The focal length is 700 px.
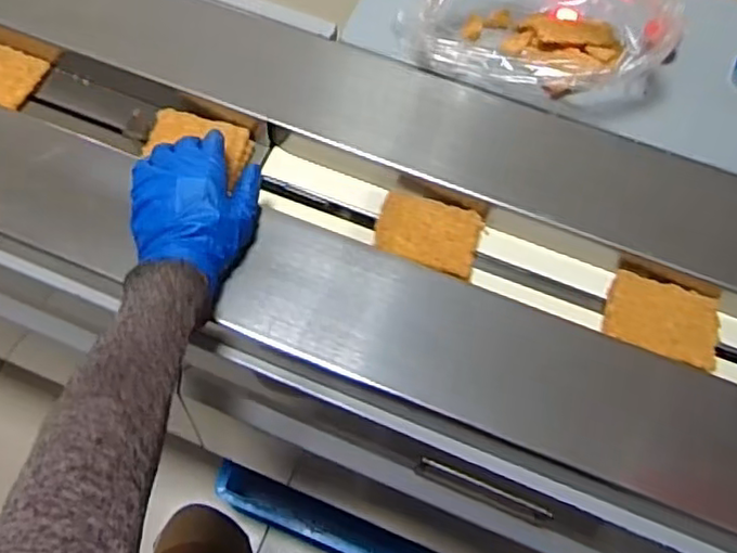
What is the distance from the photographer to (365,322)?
1.889 ft

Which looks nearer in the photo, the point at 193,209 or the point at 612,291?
the point at 193,209

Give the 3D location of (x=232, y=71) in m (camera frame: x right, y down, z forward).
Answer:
(-0.153, -0.231, 0.785)

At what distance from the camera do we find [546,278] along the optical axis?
2.174 feet

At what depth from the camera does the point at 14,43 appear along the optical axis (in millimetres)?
715

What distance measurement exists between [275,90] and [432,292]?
0.323m

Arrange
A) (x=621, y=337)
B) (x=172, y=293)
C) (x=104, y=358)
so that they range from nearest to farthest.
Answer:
(x=104, y=358)
(x=172, y=293)
(x=621, y=337)

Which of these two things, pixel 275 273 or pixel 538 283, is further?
pixel 538 283

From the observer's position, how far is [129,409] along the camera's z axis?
412 mm

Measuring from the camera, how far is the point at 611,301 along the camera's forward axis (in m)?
0.632

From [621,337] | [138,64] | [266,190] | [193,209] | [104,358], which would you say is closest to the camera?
[104,358]

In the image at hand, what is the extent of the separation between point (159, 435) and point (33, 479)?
8.7 cm

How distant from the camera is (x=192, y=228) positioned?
0.548 metres

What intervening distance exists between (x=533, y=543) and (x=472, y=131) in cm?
40.7

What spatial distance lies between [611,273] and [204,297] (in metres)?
0.363

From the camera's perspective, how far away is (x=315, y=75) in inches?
30.28

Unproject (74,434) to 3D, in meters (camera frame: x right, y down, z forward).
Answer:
(-0.162, 0.087, 0.378)

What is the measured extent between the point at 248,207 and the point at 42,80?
1.004 feet

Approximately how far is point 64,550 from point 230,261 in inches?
11.11

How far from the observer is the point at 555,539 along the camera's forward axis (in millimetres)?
689

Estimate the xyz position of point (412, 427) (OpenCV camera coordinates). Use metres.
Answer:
(0.036, 0.125, 0.588)

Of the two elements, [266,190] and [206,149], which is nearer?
[206,149]

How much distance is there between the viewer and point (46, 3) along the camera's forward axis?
746 millimetres
